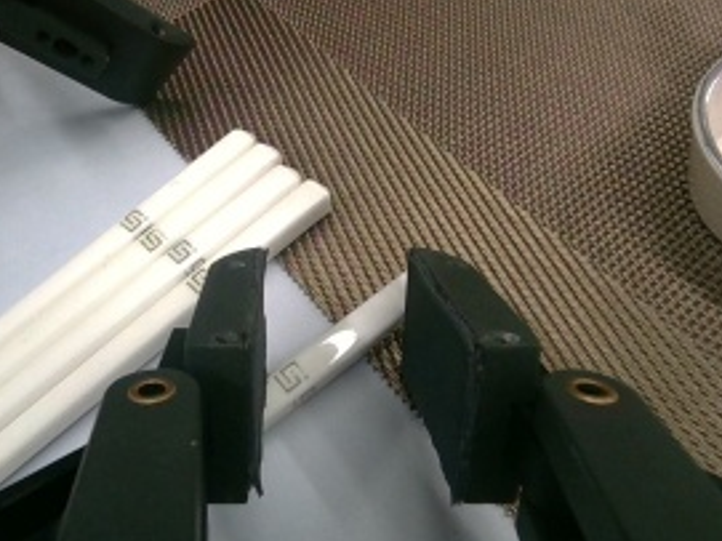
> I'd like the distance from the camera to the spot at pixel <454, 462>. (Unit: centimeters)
Maybe 7.5 cm.
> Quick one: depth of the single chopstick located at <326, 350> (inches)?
Estimated at 4.3 in.
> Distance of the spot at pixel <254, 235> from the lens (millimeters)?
Maybe 117 mm.
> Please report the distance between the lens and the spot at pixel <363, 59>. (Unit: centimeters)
Roughly 15.6 cm.
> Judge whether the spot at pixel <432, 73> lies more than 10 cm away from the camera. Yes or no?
yes
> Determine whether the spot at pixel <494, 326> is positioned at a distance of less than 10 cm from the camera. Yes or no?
yes
